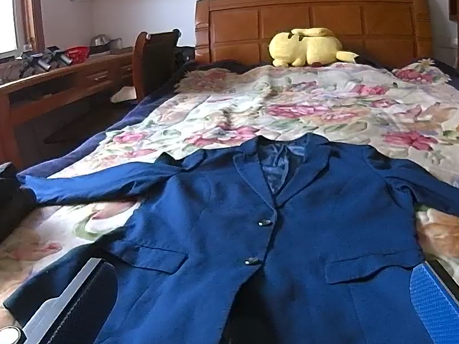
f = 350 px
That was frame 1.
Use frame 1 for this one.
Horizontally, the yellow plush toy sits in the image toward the right.
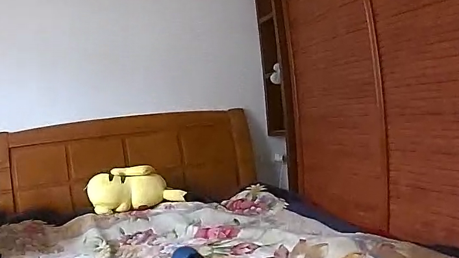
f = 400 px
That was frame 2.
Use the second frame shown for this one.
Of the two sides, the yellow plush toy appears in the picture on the left.
